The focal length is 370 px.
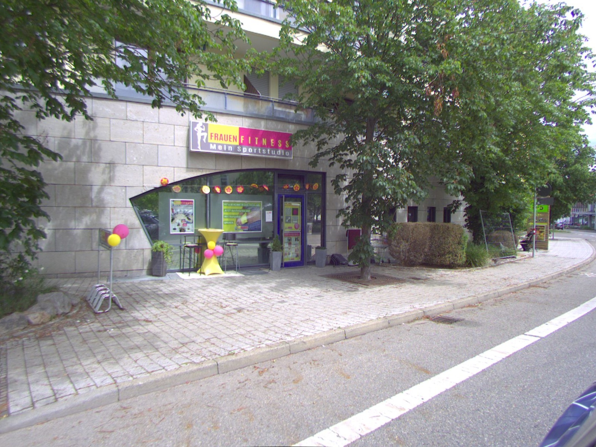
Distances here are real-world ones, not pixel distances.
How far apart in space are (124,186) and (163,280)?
8.10 ft

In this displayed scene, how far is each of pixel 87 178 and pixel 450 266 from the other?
426 inches

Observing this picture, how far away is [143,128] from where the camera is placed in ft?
29.7

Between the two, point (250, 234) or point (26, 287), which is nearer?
point (26, 287)

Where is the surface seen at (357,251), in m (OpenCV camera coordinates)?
(1.51, 0.69, 9.51)

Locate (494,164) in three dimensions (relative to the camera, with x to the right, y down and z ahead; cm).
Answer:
(640, -184, 1222)

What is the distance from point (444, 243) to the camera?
11.8 m

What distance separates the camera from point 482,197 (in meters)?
14.4

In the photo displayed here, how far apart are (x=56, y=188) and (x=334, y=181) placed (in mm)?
6801

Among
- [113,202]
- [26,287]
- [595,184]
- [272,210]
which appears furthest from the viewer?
[595,184]

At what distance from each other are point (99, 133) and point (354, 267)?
306 inches

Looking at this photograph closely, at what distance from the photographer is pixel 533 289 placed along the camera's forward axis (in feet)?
29.6

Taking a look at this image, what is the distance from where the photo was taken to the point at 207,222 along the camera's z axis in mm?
9971

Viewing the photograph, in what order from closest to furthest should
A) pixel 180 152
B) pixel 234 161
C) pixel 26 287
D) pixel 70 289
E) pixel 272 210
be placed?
1. pixel 26 287
2. pixel 70 289
3. pixel 180 152
4. pixel 234 161
5. pixel 272 210

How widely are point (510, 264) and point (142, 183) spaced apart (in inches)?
493

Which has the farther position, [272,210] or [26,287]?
[272,210]

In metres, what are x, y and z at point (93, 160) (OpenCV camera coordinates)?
(-4.84, -1.43, 8.61)

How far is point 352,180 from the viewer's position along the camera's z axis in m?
10.7

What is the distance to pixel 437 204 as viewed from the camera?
1625 cm

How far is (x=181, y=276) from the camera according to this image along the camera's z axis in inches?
352

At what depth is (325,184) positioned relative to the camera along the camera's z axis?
39.2 feet

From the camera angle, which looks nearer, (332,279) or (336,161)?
(332,279)

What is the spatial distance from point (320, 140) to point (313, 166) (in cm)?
110
